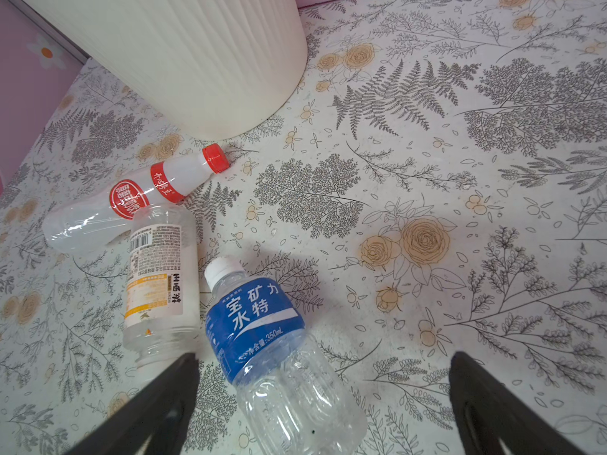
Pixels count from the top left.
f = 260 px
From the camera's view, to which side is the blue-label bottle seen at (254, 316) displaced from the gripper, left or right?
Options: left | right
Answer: left
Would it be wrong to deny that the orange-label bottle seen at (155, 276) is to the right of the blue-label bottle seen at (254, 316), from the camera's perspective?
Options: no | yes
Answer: no
